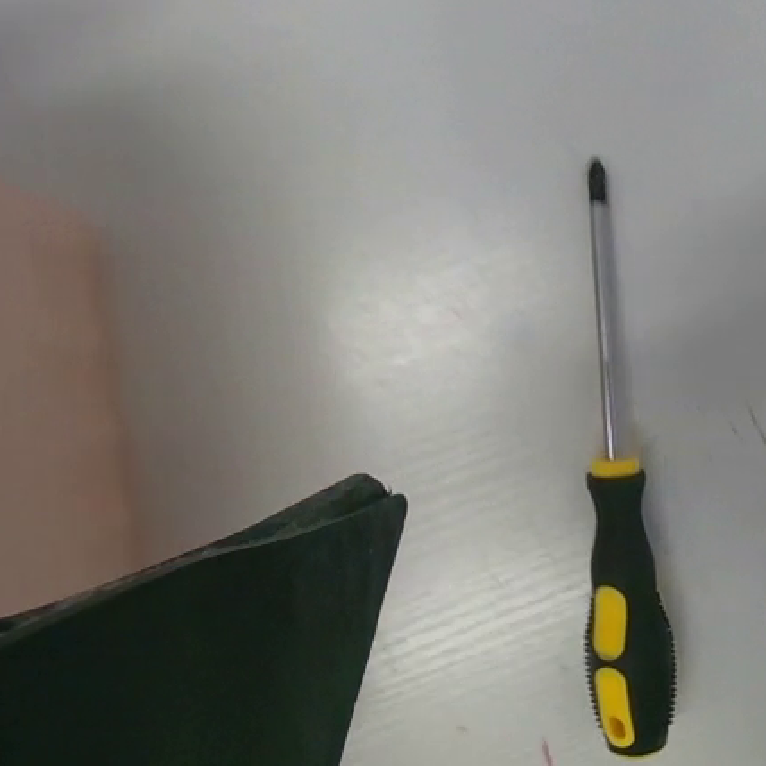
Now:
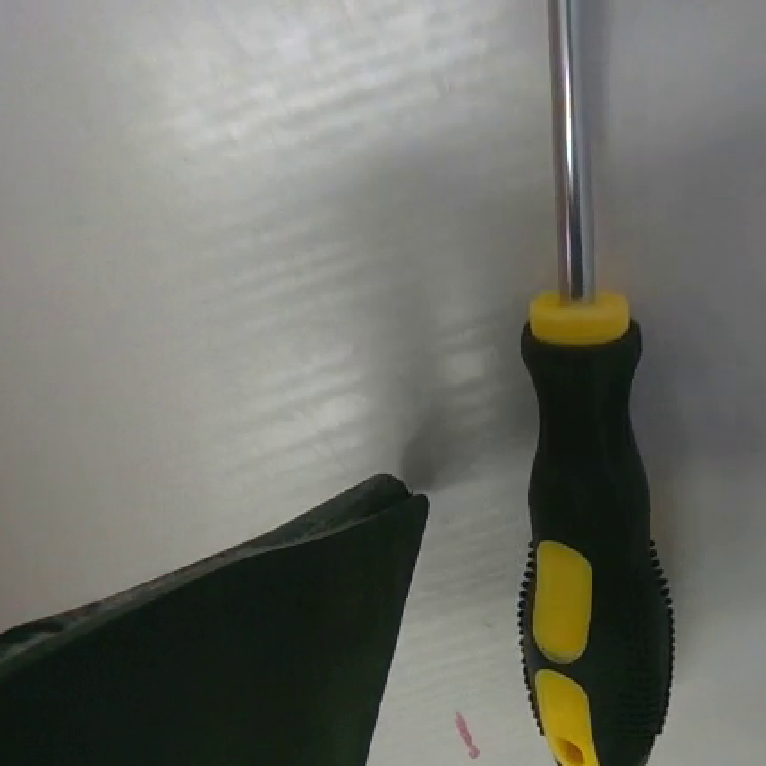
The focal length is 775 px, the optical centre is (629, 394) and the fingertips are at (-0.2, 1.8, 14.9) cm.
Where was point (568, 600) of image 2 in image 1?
[612, 620]
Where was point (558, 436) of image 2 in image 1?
[604, 526]
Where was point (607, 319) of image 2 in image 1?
[630, 465]
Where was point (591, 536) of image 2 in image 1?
[624, 579]
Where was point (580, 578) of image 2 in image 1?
[619, 606]
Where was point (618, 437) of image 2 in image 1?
[637, 525]
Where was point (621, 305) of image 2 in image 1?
[636, 460]
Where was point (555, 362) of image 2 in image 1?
[602, 483]
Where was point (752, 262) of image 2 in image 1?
[702, 436]
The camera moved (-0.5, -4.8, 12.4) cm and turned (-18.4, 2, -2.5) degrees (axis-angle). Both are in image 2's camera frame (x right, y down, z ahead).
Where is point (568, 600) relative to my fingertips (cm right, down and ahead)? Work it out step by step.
In image 1: (612, 620)
Lens distortion: small
With the camera's turn undone = (612, 620) rotated by (18.4, -2, 2.5) degrees = (582, 364)
Parallax in y = 364 − 600 = -236 px
Pixels from centre = 364 − 394 = -30 px
Depth = (focal length × move down − pixels from centre × move ahead) / parallax = (775 × (-4.8) − (-30) × 12.4) / (-236) = (-3720 − (-372)) / (-236) = -3348 / (-236) = 14.2 cm
Right of the camera = (x − centre x) × depth / focal length = (568 − 629) × 14.2 / 775 = -1.1 cm
Down from the camera = (y − centre y) × depth / focal length = (600 − 394) × 14.2 / 775 = 3.8 cm
From the fingertips = (right, down, depth) − fingertips = (-1.1, 3.8, 14.2) − (-0.2, 1.8, 14.9) = (-0.9, 2.0, -0.7) cm
Is that point where the fingertips would close? yes
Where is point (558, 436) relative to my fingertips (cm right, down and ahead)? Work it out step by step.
In image 1: (604, 526)
Lens distortion: small
With the camera's turn undone = (604, 526) rotated by (18.4, -2, 2.5) degrees = (576, 273)
Parallax in y = 273 − 436 = -163 px
Pixels from centre = 273 − 394 = -121 px
Depth = (focal length × move down − pixels from centre × move ahead) / parallax = (775 × (-4.8) − (-121) × 12.4) / (-163) = (-3720 − (-1500.4)) / (-163) = -2219.6 / (-163) = 13.6 cm
Right of the camera = (x − centre x) × depth / focal length = (558 − 629) × 13.6 / 775 = -1.2 cm
Down from the camera = (y − centre y) × depth / focal length = (436 − 394) × 13.6 / 775 = 0.7 cm
From the fingertips = (right, down, depth) − fingertips = (-1.2, 0.7, 13.6) − (-0.2, 1.8, 14.9) = (-1.0, -1.1, -1.3) cm
Is that point where the fingertips would close? maybe
